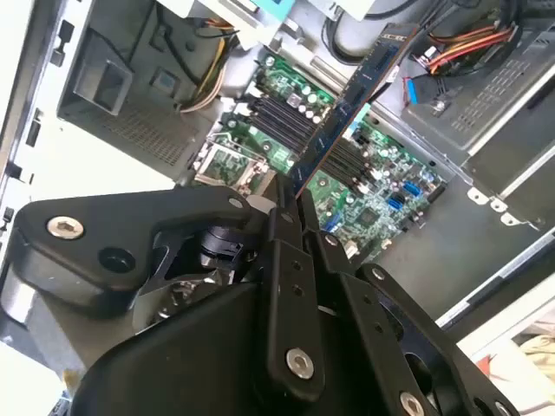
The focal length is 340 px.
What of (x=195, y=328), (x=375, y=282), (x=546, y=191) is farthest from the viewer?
(x=546, y=191)

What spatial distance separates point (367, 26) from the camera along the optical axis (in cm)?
32.4

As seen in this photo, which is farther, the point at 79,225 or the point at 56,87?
the point at 56,87

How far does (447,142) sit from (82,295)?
0.880ft

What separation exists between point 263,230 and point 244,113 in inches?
9.57

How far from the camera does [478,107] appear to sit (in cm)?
25.0

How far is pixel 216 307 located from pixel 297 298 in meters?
0.019

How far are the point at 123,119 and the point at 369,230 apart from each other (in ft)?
0.965

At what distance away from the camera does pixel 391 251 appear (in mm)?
418

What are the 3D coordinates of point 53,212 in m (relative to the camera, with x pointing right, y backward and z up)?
(-0.047, -0.071, -0.001)

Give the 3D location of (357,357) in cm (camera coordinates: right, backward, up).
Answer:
(1.8, -7.4, -3.3)

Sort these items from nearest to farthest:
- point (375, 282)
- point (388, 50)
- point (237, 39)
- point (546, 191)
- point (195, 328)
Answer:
point (195, 328), point (375, 282), point (388, 50), point (546, 191), point (237, 39)

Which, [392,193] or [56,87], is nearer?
[56,87]

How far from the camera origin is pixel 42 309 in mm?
66

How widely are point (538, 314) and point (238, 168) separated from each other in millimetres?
299

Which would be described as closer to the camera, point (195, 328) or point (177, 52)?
point (195, 328)

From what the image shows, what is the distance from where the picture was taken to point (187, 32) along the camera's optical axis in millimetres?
322

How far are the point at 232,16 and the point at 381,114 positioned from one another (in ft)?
0.753

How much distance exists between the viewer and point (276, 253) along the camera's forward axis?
92 mm

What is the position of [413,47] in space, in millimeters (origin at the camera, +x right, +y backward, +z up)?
(130, -325, 153)

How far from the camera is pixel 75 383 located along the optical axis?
0.197 feet

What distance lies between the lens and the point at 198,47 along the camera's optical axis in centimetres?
32.8

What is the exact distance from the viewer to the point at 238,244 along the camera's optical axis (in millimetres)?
110
